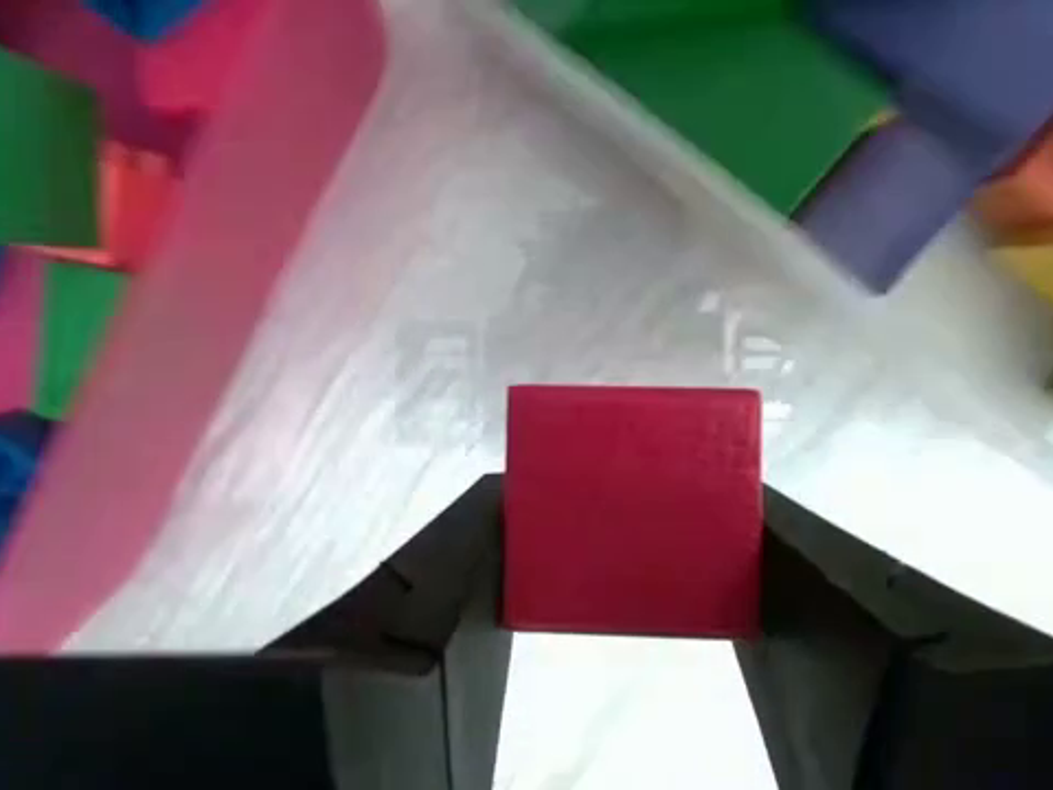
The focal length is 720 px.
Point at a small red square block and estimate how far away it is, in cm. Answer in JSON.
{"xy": [635, 505], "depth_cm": 8.4}
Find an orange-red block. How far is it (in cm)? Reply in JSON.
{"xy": [137, 172], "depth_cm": 13.7}
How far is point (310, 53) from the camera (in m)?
0.115
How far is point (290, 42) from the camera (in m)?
0.105
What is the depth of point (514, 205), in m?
0.165
